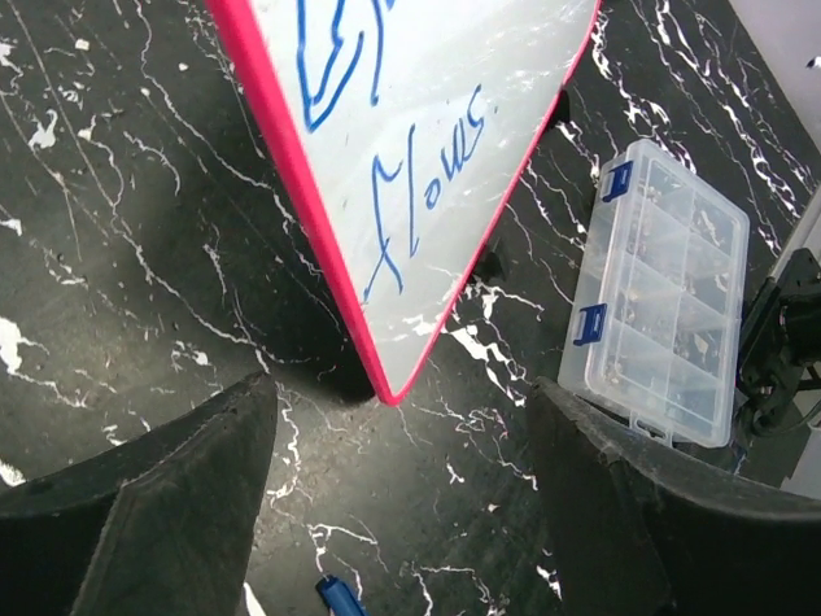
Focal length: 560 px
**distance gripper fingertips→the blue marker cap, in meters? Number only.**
0.190

